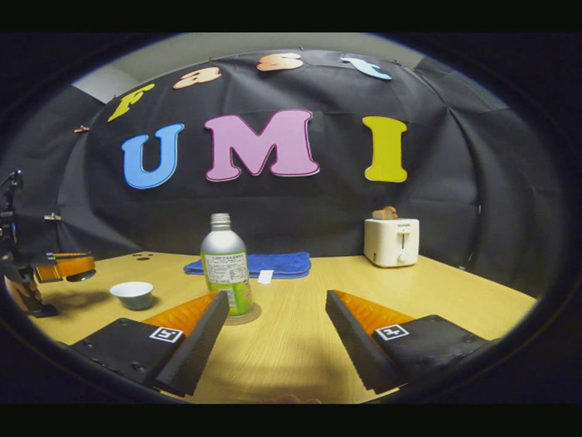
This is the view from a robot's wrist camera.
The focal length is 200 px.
Please report the distance between the lens and pixel (334,226).
Options: 630 mm | 314 mm
Answer: 630 mm
Estimate depth: the bottle at (225,264).
Options: 233 mm | 770 mm | 1402 mm | 423 mm
Answer: 233 mm
Range to pixel (245,182)?
Options: 596 mm | 1208 mm
Answer: 596 mm
Range to the white toaster at (391,241)?
Options: 272 mm | 446 mm
Answer: 446 mm
Give me the depth of pixel (353,272).
Options: 466 mm | 110 mm | 227 mm
Answer: 466 mm
Pixel (285,304) is how far from the camera?
Options: 1618 mm | 533 mm | 929 mm | 306 mm
Answer: 306 mm
